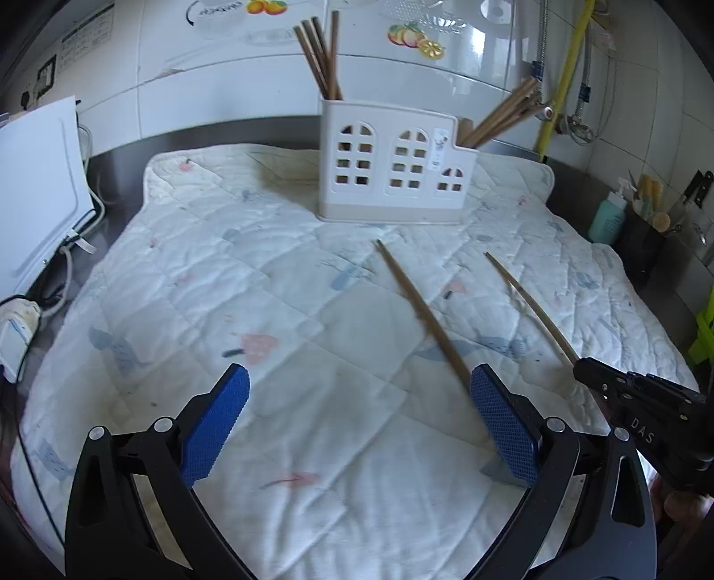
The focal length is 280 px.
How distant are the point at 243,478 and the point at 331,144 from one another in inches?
11.68

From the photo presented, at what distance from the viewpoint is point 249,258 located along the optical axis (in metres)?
0.248

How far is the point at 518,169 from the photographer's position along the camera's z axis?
1.428 feet

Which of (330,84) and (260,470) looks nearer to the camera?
(260,470)

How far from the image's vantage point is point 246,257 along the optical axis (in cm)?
24.9

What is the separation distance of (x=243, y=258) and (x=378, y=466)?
21.3 centimetres

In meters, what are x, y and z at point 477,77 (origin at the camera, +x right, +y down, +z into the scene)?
(0.208, -0.374, 0.346)

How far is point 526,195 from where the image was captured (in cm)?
47.3

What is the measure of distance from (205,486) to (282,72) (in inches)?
19.28

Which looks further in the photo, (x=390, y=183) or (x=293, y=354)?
(x=390, y=183)

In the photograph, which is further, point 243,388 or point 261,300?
point 261,300

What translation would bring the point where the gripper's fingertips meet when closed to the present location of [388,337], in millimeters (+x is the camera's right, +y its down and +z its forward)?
(20, 0, 61)

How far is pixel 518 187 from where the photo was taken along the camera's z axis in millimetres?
461

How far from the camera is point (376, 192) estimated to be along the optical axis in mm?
303

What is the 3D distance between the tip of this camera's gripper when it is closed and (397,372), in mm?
50

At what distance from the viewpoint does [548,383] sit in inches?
6.47

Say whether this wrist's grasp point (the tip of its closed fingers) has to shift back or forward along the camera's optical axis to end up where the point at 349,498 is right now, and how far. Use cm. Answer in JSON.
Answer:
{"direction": "back", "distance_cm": 2.2}

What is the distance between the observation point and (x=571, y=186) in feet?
1.571

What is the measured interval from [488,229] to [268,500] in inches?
15.15

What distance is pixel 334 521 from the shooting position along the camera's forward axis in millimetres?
98

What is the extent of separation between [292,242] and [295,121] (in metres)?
0.226

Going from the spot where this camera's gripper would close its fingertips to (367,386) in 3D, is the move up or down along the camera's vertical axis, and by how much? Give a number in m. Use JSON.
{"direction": "down", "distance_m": 0.025}

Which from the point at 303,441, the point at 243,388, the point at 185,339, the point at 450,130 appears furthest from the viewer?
the point at 450,130

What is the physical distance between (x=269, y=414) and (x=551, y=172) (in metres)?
0.637

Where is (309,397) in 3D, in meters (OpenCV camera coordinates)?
(-0.030, 0.064, 0.151)

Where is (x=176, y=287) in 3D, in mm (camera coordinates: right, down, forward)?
(-164, -1, 207)

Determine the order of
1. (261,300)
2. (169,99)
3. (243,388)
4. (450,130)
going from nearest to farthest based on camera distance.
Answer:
(243,388), (261,300), (450,130), (169,99)
